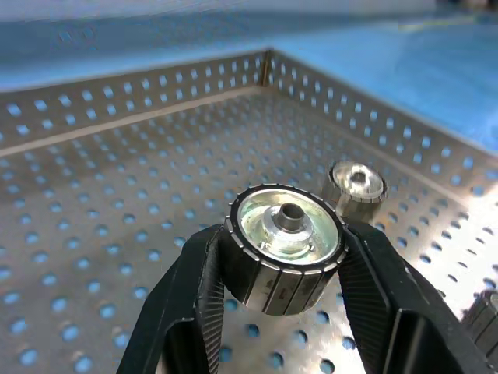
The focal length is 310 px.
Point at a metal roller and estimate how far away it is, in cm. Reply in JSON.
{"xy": [284, 248], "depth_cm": 8.9}
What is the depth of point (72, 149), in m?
0.24
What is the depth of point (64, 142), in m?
0.24
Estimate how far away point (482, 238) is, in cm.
20.6
